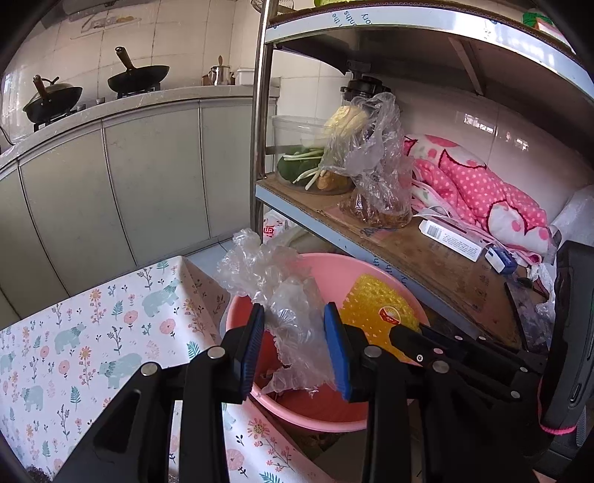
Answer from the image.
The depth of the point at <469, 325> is 24.3 centimetres.
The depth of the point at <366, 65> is 52.7 centimetres.
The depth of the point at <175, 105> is 64.5 centimetres.
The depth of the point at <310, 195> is 47.3 centimetres.
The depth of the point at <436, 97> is 44.2 centimetres.
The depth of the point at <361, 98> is 34.0 centimetres.
